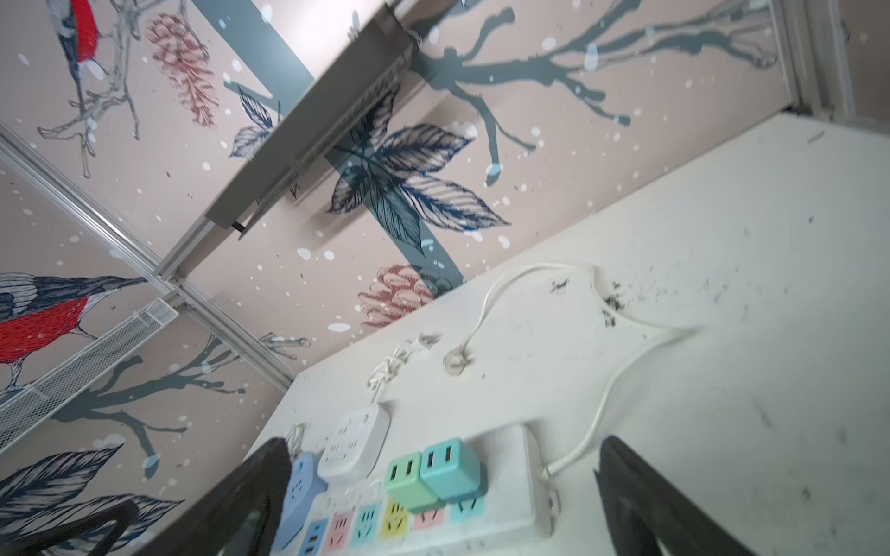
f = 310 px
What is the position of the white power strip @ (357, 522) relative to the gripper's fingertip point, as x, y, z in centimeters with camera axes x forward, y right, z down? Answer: (23.6, -9.0, 19.7)
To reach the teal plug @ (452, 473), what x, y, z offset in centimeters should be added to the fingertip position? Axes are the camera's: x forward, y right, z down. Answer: (15.4, 0.8, 9.9)
